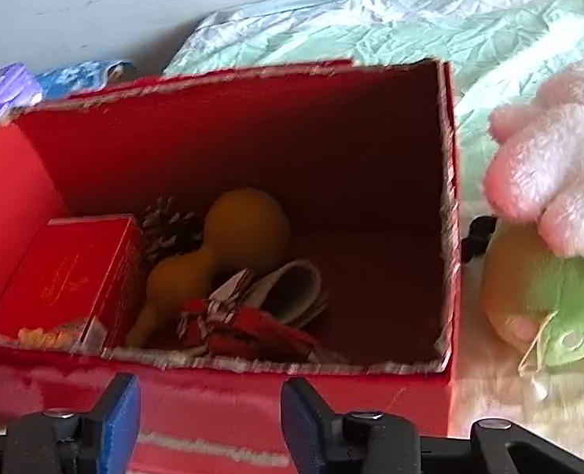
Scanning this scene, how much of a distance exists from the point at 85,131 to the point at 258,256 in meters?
0.15

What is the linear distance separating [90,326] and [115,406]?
0.26 meters

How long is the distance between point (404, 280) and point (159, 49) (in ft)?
1.95

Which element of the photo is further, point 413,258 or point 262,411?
point 413,258

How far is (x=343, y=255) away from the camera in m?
0.40

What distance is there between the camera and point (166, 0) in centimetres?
75.0

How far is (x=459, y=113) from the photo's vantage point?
488 millimetres

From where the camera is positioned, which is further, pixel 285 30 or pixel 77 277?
pixel 285 30

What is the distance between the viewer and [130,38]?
2.644 ft

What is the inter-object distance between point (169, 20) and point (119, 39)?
90 millimetres

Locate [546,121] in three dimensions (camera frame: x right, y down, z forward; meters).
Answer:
(0.129, -0.057, 0.272)

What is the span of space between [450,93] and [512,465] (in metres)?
0.24

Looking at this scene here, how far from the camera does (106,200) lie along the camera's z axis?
0.43 meters

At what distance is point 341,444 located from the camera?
93mm

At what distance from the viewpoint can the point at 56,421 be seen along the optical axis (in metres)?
0.09

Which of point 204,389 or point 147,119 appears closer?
point 204,389

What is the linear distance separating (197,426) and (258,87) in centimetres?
19.8

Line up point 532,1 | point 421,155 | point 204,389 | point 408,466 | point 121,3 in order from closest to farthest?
point 408,466, point 204,389, point 421,155, point 532,1, point 121,3

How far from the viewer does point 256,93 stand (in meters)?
0.34

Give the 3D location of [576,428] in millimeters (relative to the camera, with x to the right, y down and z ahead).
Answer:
(157, 102, 280)

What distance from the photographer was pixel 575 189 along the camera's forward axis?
0.26 metres

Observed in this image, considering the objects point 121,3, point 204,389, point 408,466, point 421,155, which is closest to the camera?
point 408,466

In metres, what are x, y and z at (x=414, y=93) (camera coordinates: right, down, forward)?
(0.070, -0.080, 0.320)
